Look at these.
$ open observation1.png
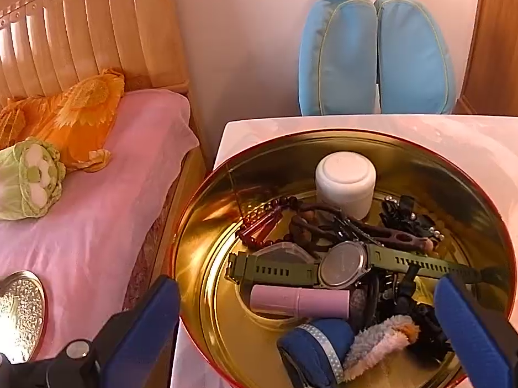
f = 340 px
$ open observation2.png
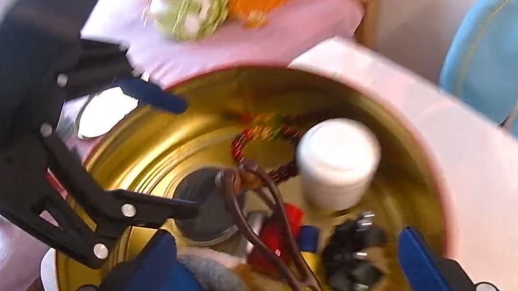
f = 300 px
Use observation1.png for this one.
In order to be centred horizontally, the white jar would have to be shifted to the left.
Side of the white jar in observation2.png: right.
